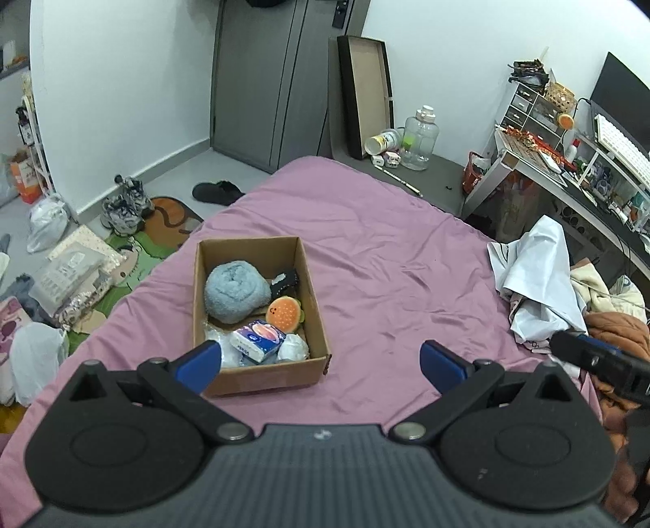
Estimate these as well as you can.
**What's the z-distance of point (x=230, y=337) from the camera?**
35.7 cm

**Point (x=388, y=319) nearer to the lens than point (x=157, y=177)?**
Yes

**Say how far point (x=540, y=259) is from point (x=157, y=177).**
160.2 cm

